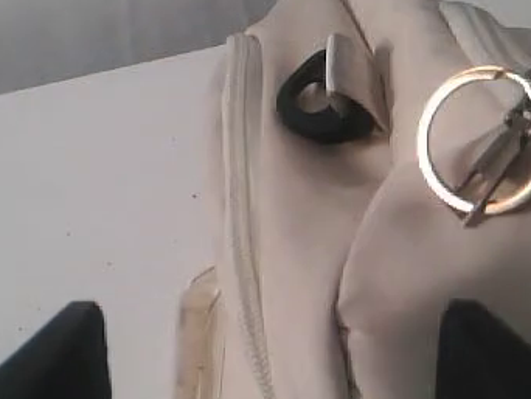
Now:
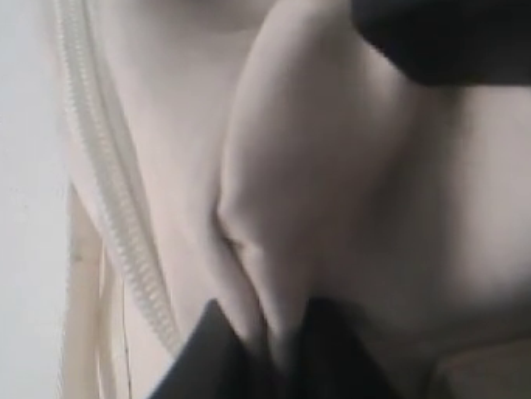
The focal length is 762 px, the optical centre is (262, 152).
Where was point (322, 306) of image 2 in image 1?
moved
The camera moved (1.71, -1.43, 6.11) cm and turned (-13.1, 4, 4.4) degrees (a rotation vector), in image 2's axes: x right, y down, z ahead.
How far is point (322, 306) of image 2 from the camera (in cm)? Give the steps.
In image 1: it moved, so can't triangulate
Estimated depth ≈ 11.2 cm
